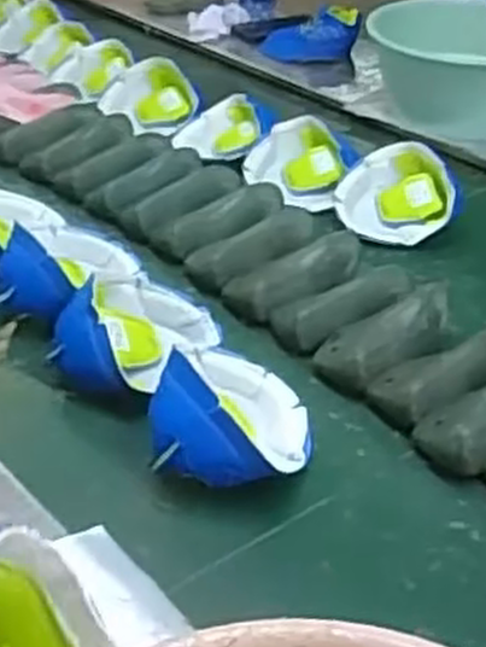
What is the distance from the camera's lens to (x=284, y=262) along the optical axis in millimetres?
1002

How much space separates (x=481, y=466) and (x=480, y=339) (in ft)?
0.47

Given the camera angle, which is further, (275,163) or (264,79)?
(264,79)

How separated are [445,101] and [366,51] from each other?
0.32 meters

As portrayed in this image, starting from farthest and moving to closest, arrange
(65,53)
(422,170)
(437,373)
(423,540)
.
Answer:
(65,53) → (422,170) → (437,373) → (423,540)

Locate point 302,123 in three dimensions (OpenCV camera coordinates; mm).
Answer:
(79, -262, 1264)

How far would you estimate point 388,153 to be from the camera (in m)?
1.20

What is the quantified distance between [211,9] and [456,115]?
645 mm

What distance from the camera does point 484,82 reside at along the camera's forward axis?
4.347ft

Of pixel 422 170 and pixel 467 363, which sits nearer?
pixel 467 363

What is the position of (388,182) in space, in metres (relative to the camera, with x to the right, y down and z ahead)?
(0.181, -0.174, 1.186)

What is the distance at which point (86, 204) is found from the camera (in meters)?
1.19

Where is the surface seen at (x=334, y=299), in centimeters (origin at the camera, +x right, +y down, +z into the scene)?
(9.2, -2.3, 95.4)

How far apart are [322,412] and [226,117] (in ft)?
2.05

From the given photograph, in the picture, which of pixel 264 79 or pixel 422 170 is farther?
pixel 264 79

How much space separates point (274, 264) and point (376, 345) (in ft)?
0.52

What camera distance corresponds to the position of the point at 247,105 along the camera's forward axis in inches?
53.33

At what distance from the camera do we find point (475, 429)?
2.558ft

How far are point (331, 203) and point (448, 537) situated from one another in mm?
557

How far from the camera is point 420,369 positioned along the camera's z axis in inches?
33.86

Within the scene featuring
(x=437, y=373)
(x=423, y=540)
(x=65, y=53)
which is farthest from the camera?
(x=65, y=53)

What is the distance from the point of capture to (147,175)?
1196mm

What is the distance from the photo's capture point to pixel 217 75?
173.3cm
